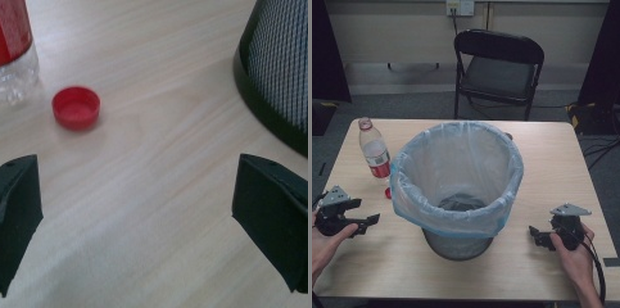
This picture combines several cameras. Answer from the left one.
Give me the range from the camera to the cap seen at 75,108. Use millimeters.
194 millimeters
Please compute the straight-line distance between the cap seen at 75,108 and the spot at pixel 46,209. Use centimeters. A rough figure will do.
8 centimeters
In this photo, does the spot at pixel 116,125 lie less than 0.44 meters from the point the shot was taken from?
Yes
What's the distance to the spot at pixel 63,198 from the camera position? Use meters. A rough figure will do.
0.16 meters
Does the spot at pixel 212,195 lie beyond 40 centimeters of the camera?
No
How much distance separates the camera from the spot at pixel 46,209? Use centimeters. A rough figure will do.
15 centimeters
